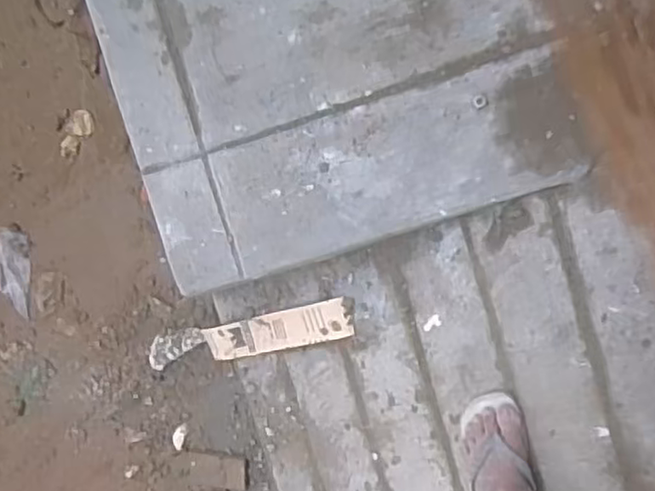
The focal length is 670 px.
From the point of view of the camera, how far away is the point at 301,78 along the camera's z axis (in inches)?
39.21

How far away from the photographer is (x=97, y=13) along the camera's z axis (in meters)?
1.043

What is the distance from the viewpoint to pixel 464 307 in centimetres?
101.1

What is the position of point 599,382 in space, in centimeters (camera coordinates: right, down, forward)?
(37.9, 19.2, 93.7)

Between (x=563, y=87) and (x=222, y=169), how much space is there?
1.619ft

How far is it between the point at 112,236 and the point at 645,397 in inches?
37.01

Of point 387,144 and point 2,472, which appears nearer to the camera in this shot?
point 387,144

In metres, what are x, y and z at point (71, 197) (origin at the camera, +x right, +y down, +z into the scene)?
(-0.487, -0.090, 1.267)

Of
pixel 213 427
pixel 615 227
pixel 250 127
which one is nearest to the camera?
pixel 615 227

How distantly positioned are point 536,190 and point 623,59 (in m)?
0.189

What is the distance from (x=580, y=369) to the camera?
946 mm

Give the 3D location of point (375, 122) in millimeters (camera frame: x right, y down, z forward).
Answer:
(68, -175, 976)

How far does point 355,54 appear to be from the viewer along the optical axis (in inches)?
38.38

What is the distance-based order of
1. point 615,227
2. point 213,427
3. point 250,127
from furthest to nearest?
point 213,427, point 250,127, point 615,227

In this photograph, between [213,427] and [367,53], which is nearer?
[367,53]

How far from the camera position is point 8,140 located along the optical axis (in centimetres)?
127.0

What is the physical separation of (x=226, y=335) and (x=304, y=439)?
9.03 inches

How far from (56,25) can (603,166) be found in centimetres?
96.6

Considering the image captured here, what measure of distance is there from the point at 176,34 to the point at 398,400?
0.666 meters

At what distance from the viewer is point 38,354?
127.0 centimetres

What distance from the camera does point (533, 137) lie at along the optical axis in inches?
36.85

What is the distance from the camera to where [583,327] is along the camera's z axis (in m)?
0.939

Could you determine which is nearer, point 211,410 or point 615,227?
point 615,227
